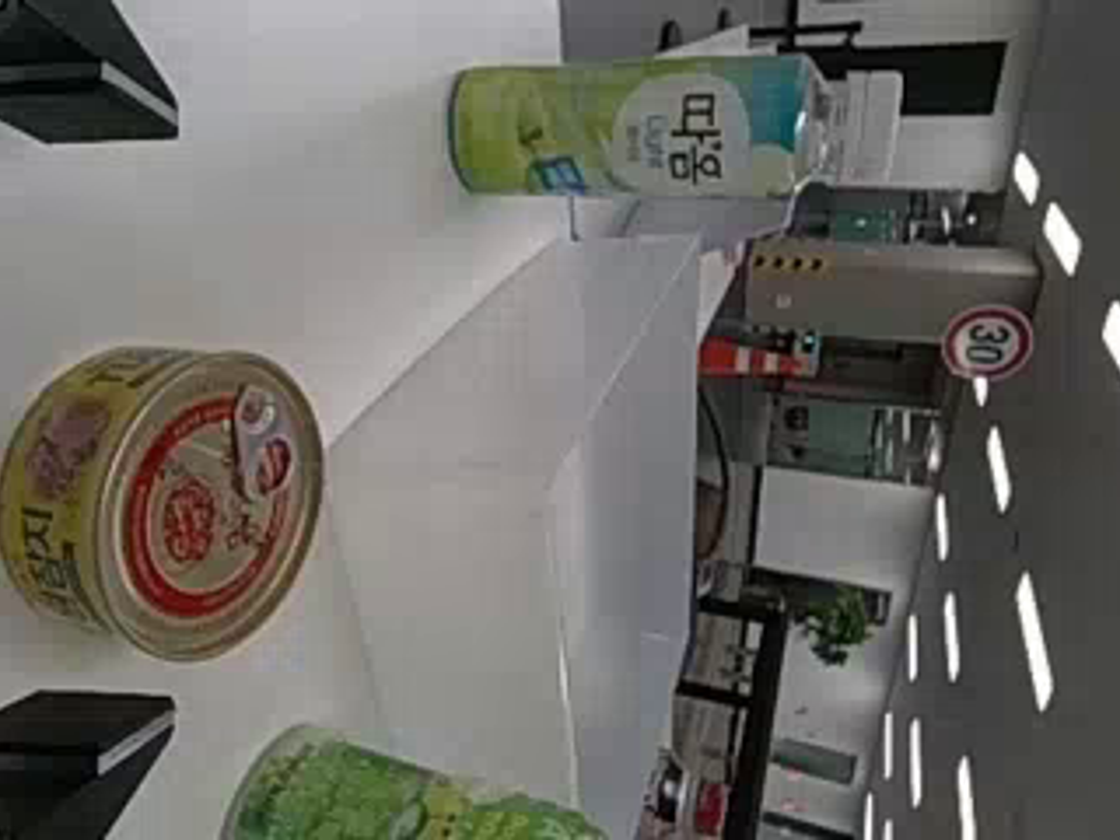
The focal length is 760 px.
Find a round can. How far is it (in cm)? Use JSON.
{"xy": [159, 491], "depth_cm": 17.2}
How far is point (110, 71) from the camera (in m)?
0.126
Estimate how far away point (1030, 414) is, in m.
6.091
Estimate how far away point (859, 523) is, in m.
8.313
